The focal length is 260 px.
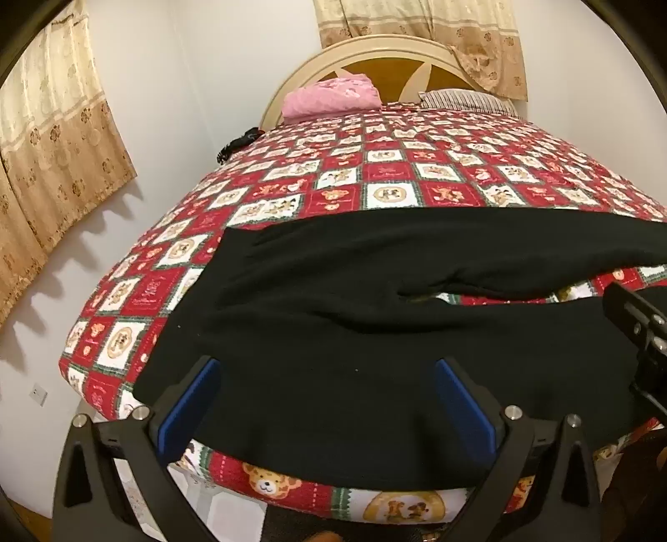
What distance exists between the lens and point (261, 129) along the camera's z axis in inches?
65.32

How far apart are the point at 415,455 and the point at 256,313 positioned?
0.571 feet

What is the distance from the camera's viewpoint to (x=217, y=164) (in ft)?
6.117

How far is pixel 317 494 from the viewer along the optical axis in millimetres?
122

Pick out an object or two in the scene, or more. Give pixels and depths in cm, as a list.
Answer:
- pink folded blanket [334,98]: 114.3 cm
- striped pillow [467,100]: 103.1 cm

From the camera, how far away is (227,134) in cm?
171.9

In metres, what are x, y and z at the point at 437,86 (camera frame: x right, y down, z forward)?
(0.760, -1.345, 1.222)

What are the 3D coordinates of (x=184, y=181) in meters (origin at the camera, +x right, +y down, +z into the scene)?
(-1.021, -0.742, 1.526)

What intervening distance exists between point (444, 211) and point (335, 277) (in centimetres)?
17.2

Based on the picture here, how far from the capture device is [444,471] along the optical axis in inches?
4.28

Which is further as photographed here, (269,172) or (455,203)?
(269,172)

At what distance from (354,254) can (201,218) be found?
0.373m

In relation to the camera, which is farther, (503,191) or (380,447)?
(503,191)

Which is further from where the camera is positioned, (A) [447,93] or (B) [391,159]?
(A) [447,93]

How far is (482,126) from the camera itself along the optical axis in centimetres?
70.6

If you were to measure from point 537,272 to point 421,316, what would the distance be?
0.133 m

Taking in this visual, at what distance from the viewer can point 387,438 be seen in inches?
5.26

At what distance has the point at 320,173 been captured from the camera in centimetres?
49.2
